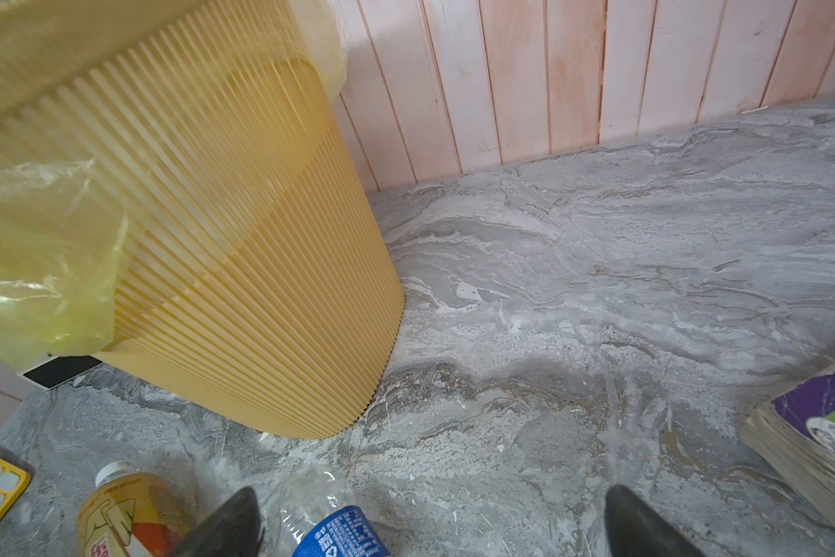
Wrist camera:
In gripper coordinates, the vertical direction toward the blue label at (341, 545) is down.
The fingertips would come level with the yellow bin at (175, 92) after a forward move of 11 centimetres.
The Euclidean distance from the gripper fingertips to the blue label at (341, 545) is 17 centimetres.
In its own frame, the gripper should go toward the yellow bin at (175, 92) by 11 centimetres left and 10 centimetres up.
